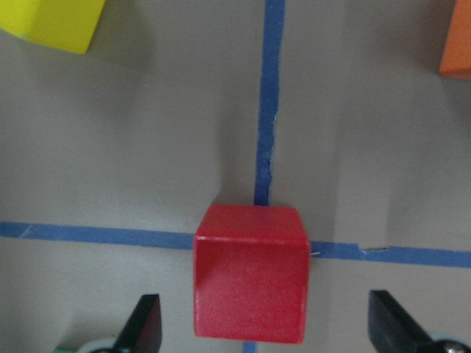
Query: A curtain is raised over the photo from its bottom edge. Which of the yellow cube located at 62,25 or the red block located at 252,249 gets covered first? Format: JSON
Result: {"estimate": "the red block"}
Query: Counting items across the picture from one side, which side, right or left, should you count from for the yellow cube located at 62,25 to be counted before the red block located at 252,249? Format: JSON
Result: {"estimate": "left"}
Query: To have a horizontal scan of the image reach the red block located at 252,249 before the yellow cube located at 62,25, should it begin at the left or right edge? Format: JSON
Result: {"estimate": "right"}
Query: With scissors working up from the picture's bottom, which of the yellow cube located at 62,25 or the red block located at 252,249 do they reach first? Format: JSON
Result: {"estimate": "the red block"}
